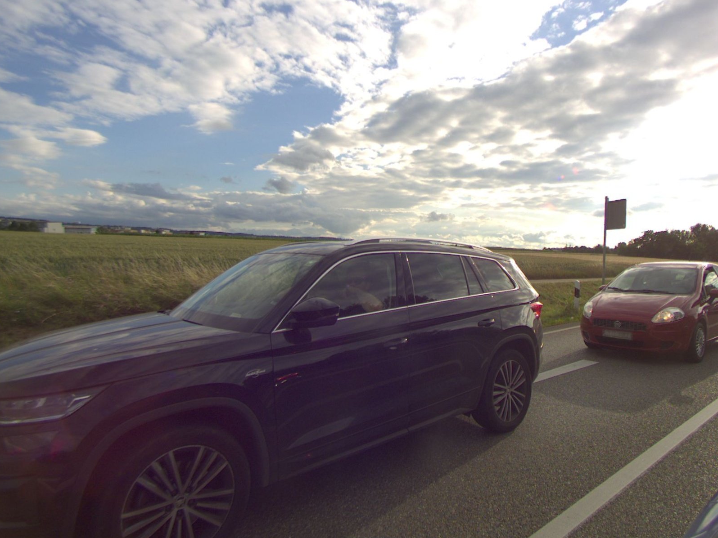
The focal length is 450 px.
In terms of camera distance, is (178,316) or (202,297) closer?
(178,316)

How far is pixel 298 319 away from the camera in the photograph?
3.97 metres

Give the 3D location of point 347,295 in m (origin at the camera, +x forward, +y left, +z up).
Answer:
(3.45, 0.09, -0.20)

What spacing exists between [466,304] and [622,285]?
565cm

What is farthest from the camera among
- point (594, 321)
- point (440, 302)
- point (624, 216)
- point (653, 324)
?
point (624, 216)

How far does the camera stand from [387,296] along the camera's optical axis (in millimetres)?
3302

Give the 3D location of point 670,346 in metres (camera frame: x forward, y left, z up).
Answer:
(6.18, -4.44, -1.06)

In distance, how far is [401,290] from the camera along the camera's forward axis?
3261mm

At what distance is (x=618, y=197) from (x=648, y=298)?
10.3 m

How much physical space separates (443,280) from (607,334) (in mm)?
3979

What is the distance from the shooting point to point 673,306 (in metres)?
6.27

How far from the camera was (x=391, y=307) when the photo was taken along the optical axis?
329 centimetres

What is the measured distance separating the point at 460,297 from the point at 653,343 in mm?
4424

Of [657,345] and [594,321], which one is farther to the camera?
[594,321]

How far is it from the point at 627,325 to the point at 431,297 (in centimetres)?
454

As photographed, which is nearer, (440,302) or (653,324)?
(440,302)

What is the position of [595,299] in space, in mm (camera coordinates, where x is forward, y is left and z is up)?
(7215, -3907, -492)

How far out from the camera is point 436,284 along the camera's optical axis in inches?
155

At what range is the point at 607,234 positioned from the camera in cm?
1568

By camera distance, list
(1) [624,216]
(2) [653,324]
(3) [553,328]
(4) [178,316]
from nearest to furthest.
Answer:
1. (4) [178,316]
2. (2) [653,324]
3. (3) [553,328]
4. (1) [624,216]

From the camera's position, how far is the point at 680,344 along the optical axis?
20.3 feet

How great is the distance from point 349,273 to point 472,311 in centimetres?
108

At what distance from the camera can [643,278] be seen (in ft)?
28.0
